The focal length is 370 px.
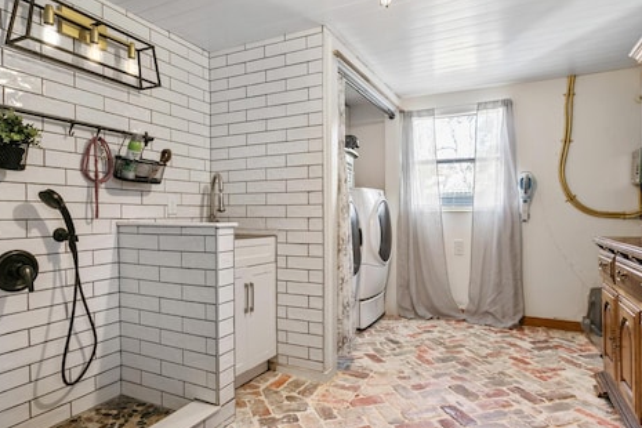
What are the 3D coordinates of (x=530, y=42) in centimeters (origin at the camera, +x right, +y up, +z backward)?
(158, 129, -296)

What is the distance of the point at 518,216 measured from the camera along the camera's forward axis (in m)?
3.83

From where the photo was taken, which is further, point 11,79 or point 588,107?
point 588,107

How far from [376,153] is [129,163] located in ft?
9.59

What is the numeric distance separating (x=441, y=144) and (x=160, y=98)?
9.57 ft

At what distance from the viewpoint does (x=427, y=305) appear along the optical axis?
13.6ft

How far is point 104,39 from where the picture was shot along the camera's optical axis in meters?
2.19

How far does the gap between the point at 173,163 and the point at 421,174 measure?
266 cm

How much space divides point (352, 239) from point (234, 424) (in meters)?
1.85

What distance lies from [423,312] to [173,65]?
3.36 m

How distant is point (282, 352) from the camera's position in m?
2.67

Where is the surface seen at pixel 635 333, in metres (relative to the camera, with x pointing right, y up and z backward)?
(1.49, -0.57, -1.79)

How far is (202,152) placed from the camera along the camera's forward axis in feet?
9.55

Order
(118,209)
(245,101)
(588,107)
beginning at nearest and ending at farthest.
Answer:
(118,209)
(245,101)
(588,107)

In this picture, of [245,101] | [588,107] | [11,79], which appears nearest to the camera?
[11,79]

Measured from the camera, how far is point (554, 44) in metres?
3.01

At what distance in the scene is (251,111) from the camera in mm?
2820

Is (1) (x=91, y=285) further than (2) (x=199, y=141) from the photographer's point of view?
No

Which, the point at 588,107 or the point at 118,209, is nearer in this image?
the point at 118,209

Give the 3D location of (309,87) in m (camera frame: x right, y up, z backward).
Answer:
(-0.08, 0.86, -2.63)

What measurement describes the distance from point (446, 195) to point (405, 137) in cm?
80

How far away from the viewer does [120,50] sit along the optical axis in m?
2.33

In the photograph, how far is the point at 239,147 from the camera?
2867 millimetres
